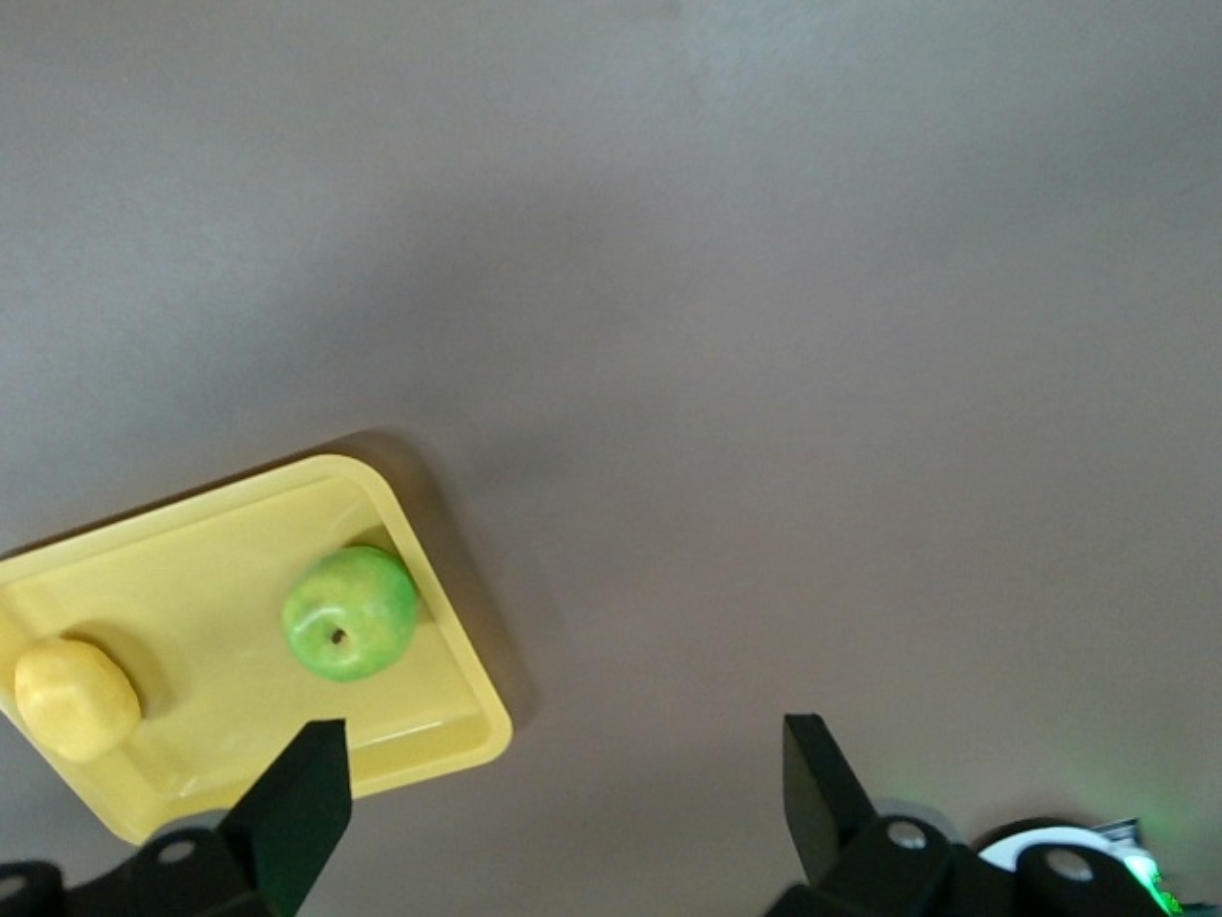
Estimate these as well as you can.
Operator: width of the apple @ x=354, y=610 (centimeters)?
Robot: 8.2 centimeters
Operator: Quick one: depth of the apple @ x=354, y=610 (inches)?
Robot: 17.4 inches
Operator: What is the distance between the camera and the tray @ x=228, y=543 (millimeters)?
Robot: 494 millimeters
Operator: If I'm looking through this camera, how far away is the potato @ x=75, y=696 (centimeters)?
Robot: 48.9 centimeters
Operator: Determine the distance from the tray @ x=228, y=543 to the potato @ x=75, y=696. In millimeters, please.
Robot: 143 millimeters
